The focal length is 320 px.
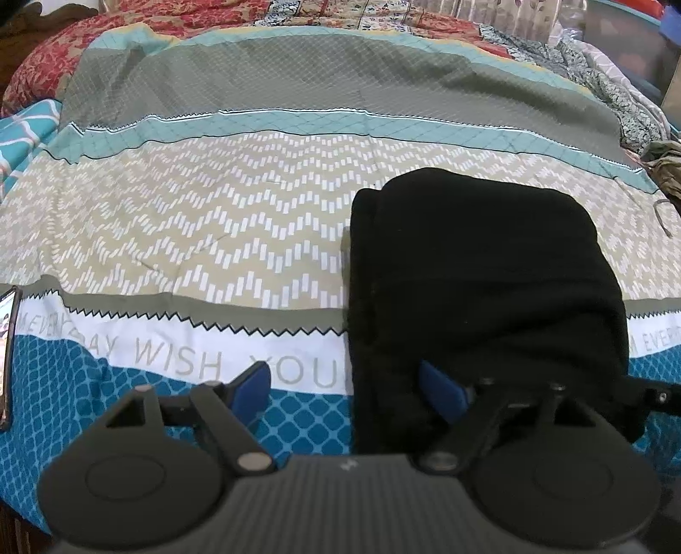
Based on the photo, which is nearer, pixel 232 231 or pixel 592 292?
pixel 592 292

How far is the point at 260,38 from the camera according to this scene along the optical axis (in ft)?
1.470

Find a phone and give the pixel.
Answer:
(7, 341)

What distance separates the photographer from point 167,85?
1.359 feet

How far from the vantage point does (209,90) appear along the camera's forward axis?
0.422m

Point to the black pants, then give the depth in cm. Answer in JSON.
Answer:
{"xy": [481, 278], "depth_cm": 15.6}

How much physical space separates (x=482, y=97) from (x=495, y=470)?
0.645 meters

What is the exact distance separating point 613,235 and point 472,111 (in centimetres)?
32.2

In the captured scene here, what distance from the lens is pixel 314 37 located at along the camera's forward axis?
449mm

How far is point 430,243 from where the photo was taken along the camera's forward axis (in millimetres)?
170

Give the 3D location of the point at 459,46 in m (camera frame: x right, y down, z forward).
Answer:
(0.234, -0.521, 0.489)

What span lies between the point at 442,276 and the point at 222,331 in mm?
136

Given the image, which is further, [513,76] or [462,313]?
[513,76]

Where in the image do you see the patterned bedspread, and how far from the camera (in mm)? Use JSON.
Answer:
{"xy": [213, 220], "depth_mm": 246}

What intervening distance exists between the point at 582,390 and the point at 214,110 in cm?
54.5

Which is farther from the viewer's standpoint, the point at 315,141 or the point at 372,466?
the point at 315,141

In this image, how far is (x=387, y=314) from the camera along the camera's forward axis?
163mm

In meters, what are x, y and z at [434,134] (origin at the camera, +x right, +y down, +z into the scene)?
(0.120, -0.219, 0.389)

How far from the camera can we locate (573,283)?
0.488 feet

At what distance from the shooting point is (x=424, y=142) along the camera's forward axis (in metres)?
0.373
